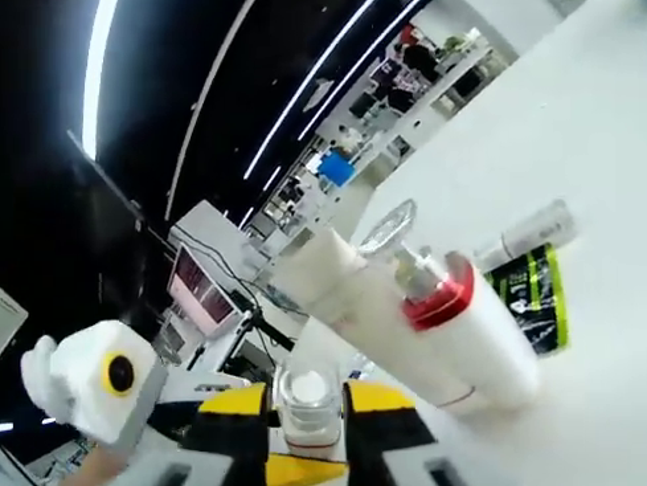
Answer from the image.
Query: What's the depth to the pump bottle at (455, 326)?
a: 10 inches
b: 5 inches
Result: b: 5 inches
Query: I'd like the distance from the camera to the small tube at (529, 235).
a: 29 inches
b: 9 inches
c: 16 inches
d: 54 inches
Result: b: 9 inches
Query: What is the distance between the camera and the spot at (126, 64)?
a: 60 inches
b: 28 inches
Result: a: 60 inches
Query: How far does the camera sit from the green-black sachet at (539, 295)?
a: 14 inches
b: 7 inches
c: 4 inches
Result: b: 7 inches
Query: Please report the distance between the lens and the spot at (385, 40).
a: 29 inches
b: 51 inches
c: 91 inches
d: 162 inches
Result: d: 162 inches
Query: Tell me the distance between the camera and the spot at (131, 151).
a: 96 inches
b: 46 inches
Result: a: 96 inches
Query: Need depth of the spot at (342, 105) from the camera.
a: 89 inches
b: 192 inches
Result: b: 192 inches
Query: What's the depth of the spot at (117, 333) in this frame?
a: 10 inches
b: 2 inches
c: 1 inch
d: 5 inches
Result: d: 5 inches
